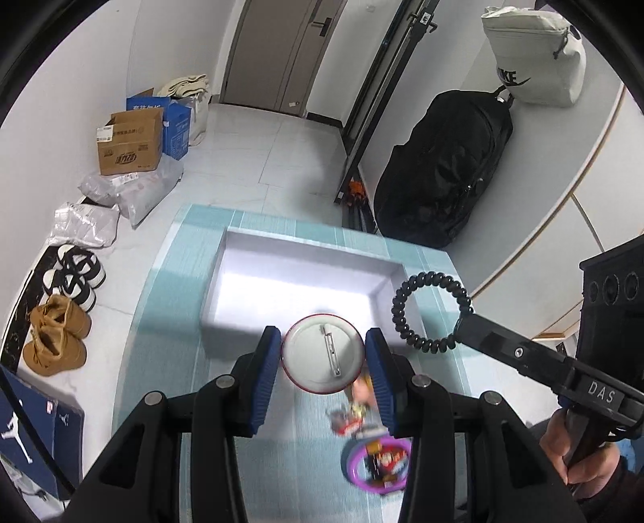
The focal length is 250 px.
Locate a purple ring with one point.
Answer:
(378, 462)

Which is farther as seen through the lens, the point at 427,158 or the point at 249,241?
the point at 427,158

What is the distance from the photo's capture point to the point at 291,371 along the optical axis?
111 millimetres

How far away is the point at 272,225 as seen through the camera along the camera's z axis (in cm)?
31.7

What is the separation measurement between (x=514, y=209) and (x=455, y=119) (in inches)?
8.79

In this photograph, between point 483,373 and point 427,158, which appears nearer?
point 483,373

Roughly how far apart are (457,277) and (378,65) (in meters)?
1.922

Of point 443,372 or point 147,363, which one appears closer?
point 147,363

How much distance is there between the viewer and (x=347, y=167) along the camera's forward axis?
3.519 ft

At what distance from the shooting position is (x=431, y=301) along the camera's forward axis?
31.8 centimetres

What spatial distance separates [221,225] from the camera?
28.7 centimetres

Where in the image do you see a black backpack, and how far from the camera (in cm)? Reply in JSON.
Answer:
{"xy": [443, 169], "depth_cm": 42.8}

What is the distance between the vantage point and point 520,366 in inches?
3.59

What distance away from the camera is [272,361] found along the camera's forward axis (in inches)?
3.84

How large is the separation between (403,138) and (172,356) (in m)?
1.085

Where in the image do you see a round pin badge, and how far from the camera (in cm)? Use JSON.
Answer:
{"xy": [324, 353], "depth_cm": 11.6}

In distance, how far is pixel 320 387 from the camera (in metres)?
0.107

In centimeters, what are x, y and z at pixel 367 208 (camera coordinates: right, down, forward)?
(21.7, -31.0, 112.5)

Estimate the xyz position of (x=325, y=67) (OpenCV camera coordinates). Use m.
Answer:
(0.039, -1.845, 1.637)

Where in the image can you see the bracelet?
(431, 311)

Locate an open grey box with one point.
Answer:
[226,257]

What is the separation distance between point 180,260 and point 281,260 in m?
0.111
